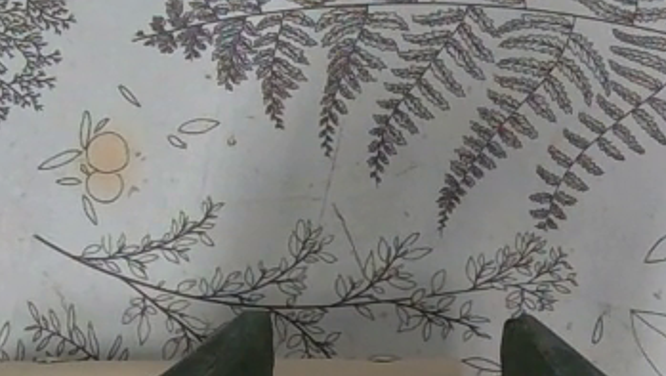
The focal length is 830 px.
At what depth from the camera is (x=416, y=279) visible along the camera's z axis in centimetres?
18.3

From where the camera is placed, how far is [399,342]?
7.12 inches

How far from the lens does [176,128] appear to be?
19.4cm

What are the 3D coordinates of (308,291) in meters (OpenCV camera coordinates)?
(-0.005, 0.023, 0.185)

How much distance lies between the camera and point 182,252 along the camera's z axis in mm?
190

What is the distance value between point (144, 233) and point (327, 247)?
0.042 meters

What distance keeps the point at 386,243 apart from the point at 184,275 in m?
0.046

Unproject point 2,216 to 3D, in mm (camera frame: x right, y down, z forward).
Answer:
(-76, 7, 196)

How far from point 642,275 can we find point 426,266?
0.156 feet

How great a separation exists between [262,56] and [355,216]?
0.043m

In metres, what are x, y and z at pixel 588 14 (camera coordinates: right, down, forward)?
(0.058, -0.039, 0.187)

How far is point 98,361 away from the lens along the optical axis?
18.8 centimetres

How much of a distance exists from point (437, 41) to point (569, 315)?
0.225ft

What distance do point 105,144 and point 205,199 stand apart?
27mm

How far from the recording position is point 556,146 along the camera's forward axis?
0.183 meters

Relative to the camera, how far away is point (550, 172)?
182mm

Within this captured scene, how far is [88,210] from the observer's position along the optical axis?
0.193 m

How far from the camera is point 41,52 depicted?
20.0 centimetres
